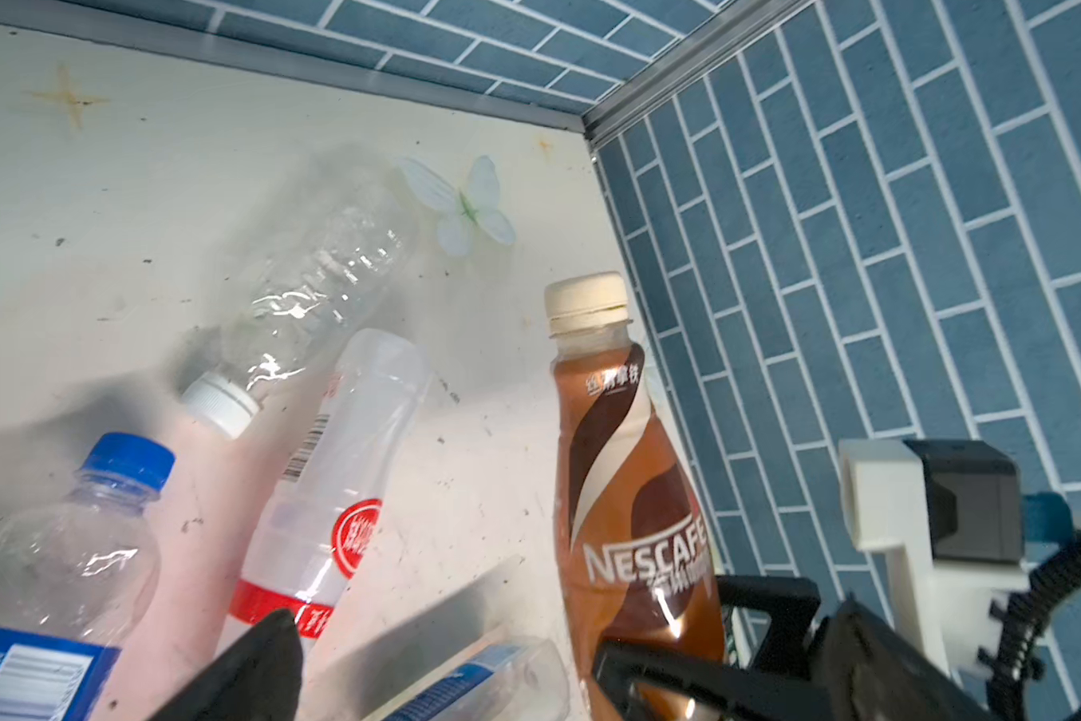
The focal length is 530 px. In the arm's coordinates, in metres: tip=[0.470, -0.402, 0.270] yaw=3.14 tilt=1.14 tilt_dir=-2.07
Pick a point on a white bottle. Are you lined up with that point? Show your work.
White bottle: pixel (318, 521)
Spot straight below the gripper: (159, 620)
Offset right in the picture ≈ 0.044 m
Offset up in the picture ≈ 0.039 m
Picture right, in the arm's axes = (cos(yaw), sin(yaw)) = (cos(3.14), sin(3.14)) = (-1.000, 0.002)
Picture up, in the arm's axes = (-sin(yaw), cos(yaw)) = (-0.002, -1.000)
Move = offset right * picture right + offset up * picture up = 0.044 * (-1.000, 0.002) + 0.039 * (-0.002, -1.000) = (-0.044, -0.039) m
Goal = tip + move = (0.470, -0.402) + (-0.044, -0.039) = (0.426, -0.441) m
Length of the move = sqrt((-0.044)^2 + (-0.039)^2) = 0.059 m
Lined up (within 0.02 m)? 0.059 >= 0.02, so no
